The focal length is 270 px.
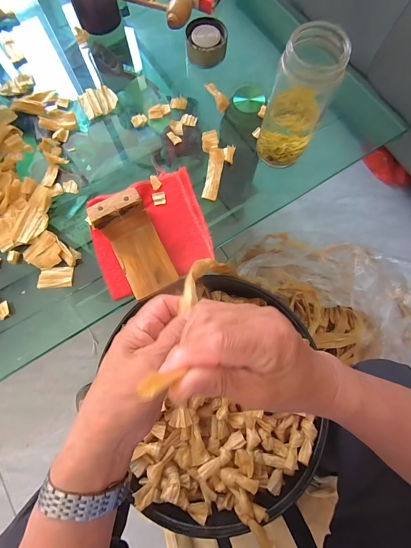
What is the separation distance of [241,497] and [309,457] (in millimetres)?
101

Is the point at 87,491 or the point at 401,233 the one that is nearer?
the point at 87,491

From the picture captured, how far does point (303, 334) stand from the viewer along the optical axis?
394 millimetres

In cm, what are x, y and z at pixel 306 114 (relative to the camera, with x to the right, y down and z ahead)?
(14.0, -22.1, 36.3)

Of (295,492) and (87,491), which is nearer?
(87,491)

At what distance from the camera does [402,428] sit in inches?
8.59

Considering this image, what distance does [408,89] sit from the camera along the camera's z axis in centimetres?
61.8

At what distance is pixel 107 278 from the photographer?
1.152ft

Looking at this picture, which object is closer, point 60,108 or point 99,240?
point 99,240

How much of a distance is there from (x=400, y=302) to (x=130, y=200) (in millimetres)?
802

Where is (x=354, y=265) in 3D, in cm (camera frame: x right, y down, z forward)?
(43.0, -2.7, 76.8)

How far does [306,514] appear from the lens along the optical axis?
25.69 inches

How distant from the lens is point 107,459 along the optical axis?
20.2 cm

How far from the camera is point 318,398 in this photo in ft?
0.638

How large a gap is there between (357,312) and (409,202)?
1.407 feet

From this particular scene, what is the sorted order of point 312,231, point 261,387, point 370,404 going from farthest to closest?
point 312,231, point 370,404, point 261,387

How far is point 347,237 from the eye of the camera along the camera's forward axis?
32.54 inches

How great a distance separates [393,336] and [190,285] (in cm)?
65.9

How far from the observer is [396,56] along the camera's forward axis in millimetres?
601

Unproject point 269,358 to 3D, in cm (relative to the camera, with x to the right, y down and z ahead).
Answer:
(4.0, 5.3, 16.8)

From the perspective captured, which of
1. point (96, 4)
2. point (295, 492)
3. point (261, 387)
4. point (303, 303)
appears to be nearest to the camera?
point (261, 387)

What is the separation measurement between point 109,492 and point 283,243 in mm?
688

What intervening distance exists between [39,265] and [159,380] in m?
0.291
